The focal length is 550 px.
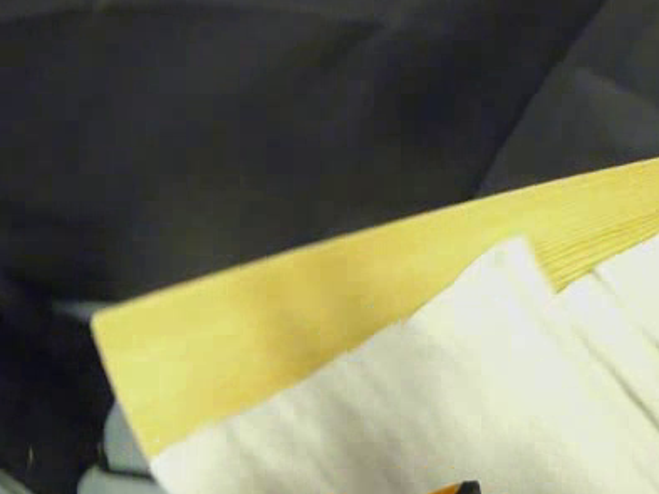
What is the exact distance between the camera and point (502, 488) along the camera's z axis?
0.203 m

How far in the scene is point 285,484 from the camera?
0.198 meters

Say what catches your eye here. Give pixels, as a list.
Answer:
- trousers [581,451]
- table [299,310]

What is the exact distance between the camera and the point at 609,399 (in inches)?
9.20

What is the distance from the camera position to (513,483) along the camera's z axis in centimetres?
20.4

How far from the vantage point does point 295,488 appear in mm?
197
